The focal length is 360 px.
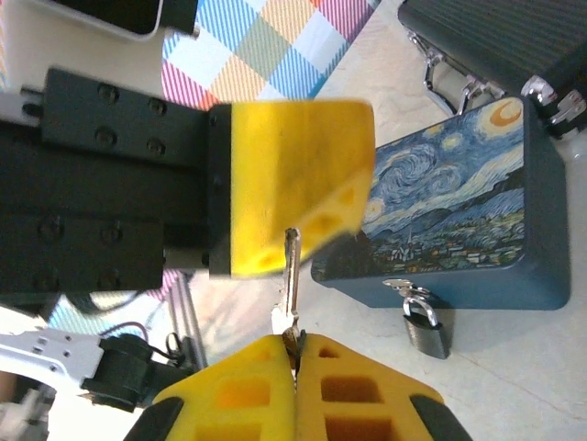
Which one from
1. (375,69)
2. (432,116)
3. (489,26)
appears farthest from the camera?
(375,69)

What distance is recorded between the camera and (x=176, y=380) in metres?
0.495

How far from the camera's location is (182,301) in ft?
2.332

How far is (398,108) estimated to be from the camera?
18.40 inches

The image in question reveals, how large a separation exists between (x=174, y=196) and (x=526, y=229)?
0.181 m

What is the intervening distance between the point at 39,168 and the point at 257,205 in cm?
6.3

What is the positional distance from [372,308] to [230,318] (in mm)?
265

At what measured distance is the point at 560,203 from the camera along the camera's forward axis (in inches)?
9.51

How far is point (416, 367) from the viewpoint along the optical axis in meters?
0.281

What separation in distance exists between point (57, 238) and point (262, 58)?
0.700 meters

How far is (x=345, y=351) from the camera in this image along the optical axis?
80 mm

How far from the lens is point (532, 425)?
21.1cm

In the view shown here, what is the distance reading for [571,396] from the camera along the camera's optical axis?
20.4 centimetres

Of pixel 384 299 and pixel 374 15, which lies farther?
pixel 374 15

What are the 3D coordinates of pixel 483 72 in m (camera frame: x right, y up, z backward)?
(0.163, 0.125, -0.298)

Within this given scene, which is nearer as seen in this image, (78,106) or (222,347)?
(78,106)

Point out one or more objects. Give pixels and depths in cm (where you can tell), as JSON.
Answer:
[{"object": "thin silvery key", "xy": [290, 266]}, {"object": "small grey padlock", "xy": [427, 328], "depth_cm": 25.9}, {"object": "blue starry-night box", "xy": [458, 221], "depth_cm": 22.6}]

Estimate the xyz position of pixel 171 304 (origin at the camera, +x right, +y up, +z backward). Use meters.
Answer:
(-0.247, -0.173, -0.752)
